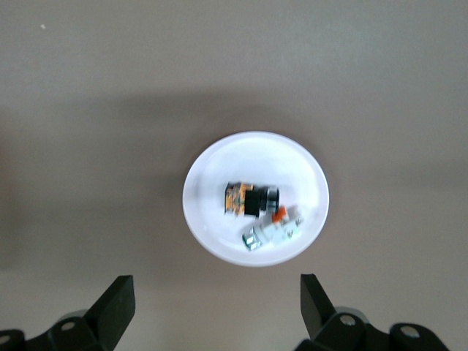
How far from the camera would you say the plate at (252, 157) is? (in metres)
0.351 metres
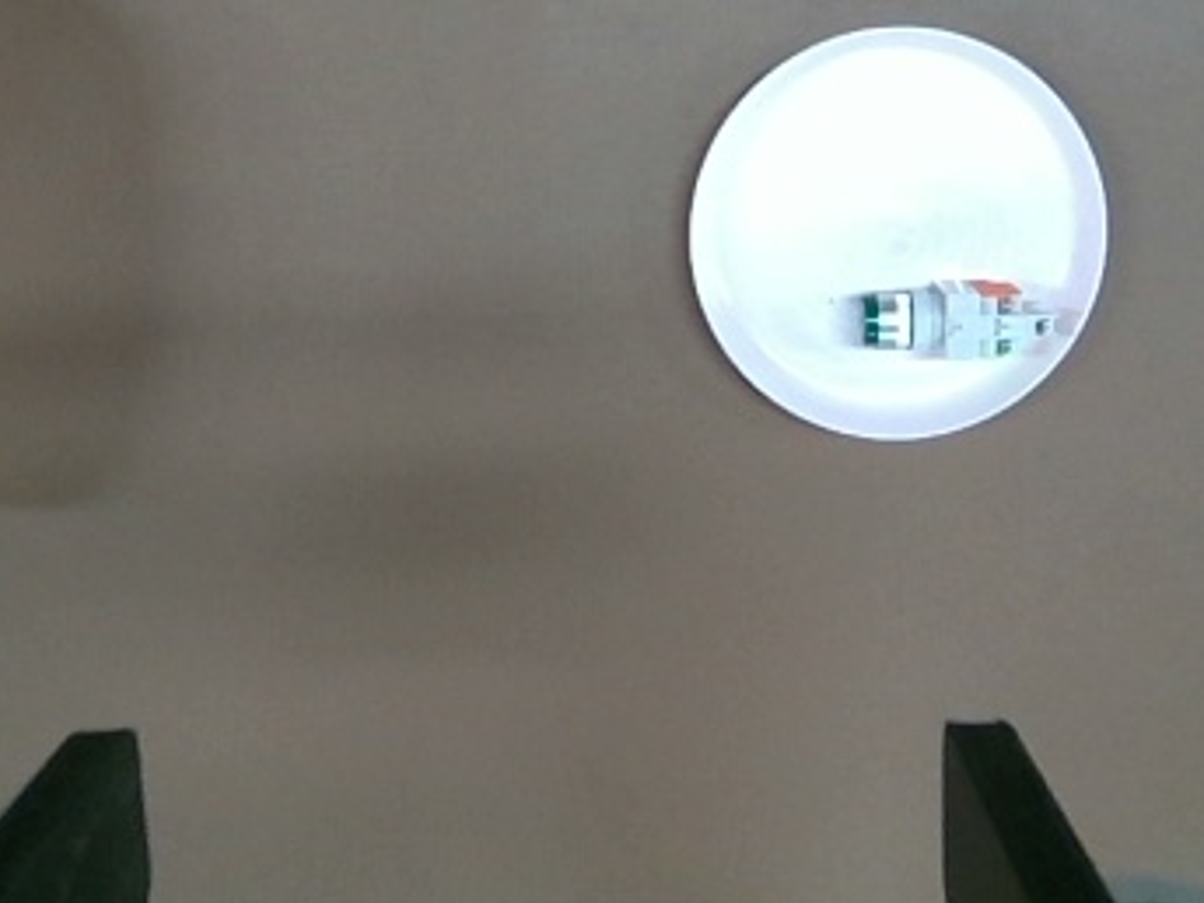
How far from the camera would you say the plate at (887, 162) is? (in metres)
0.608 metres
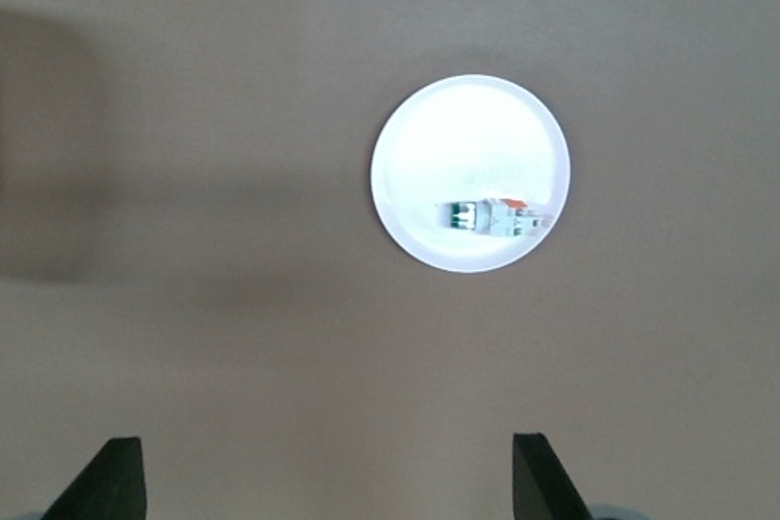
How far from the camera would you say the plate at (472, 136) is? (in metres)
0.583 metres
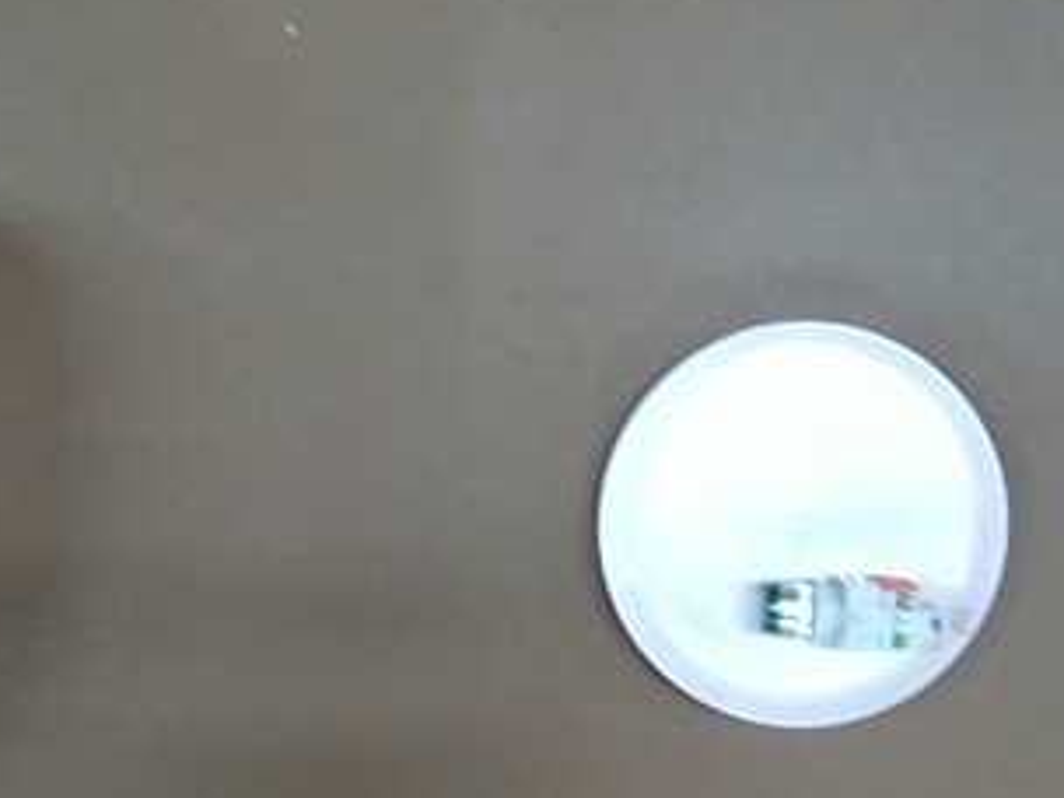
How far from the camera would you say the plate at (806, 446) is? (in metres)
0.620 metres
